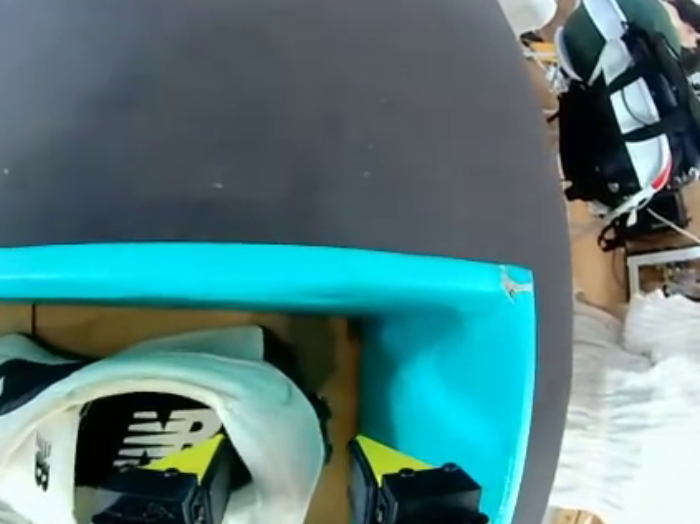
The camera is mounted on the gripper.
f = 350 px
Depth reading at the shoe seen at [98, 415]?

12.4cm

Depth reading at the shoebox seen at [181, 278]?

6.7cm

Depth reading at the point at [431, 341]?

13.8cm

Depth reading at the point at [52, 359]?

13.6cm

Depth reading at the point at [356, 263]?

7.9cm

